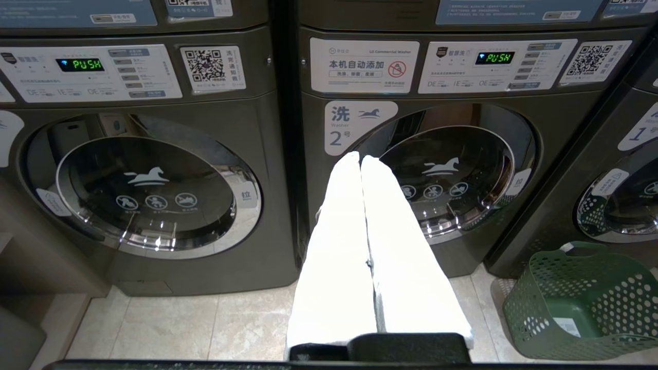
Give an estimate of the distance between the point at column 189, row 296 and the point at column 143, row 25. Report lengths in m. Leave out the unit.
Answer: 1.036
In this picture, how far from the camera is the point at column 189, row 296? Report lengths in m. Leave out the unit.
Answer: 1.293
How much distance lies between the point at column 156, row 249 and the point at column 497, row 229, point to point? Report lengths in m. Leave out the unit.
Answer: 1.070
